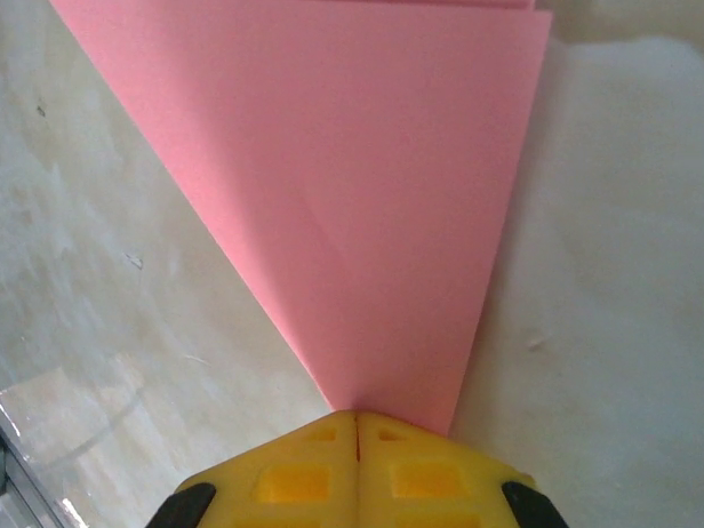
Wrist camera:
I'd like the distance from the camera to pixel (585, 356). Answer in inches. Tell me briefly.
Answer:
The estimated depth of pixel (585, 356) from the camera is 2.6in.
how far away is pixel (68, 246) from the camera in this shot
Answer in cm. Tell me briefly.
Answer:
The distance between the lens and pixel (68, 246) is 14.7cm.
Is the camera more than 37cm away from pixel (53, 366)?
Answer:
No.
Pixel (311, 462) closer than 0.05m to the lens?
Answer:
No.
